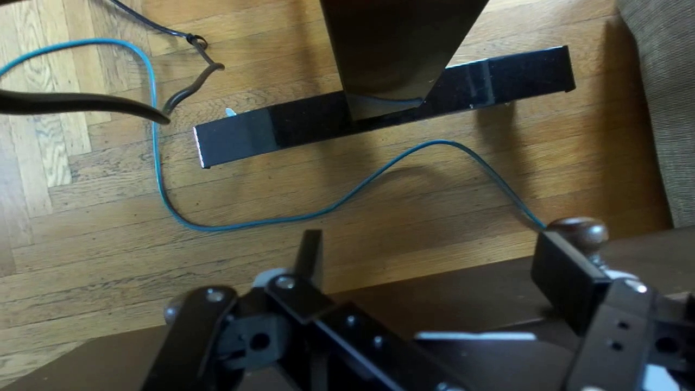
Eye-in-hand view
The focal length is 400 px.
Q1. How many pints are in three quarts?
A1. There are six pints in three quarts.

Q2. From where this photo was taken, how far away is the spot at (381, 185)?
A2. It's 77.2cm away.

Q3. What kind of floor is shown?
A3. It is a wooden floor made of narrow strips.

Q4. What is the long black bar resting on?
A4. The long black bar is resting on the floor.

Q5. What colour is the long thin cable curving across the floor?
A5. Teal blue

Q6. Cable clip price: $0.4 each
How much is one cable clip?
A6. One cable clip costs $0.4.

